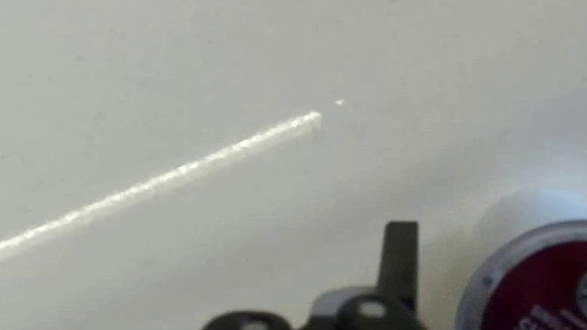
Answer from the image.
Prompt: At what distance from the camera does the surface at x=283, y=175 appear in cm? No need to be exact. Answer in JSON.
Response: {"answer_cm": 19}

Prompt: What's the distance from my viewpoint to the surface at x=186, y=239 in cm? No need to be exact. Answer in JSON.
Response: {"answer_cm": 20}

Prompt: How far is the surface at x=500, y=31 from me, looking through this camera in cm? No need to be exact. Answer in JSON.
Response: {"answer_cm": 17}

